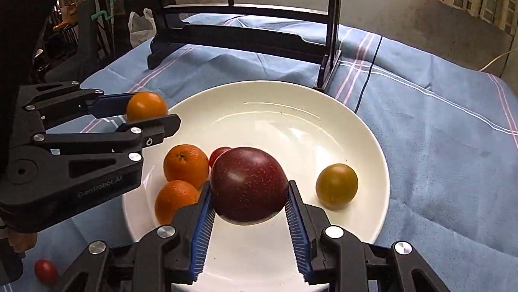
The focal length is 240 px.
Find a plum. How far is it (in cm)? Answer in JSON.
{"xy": [249, 185], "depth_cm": 9.9}
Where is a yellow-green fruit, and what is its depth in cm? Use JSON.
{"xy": [337, 186], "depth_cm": 18.3}
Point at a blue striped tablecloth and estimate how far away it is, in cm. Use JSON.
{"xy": [441, 135], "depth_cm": 24.6}
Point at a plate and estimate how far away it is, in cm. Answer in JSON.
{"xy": [276, 104], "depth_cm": 29.3}
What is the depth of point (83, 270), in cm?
4.8
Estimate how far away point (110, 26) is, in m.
1.413
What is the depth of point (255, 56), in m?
0.424
